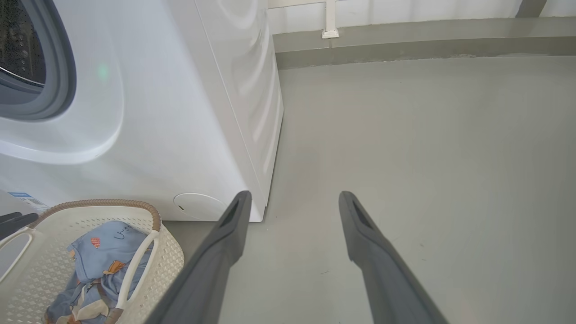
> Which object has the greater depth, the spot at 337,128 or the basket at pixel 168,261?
The spot at 337,128, I'd say.
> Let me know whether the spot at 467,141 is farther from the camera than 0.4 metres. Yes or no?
Yes
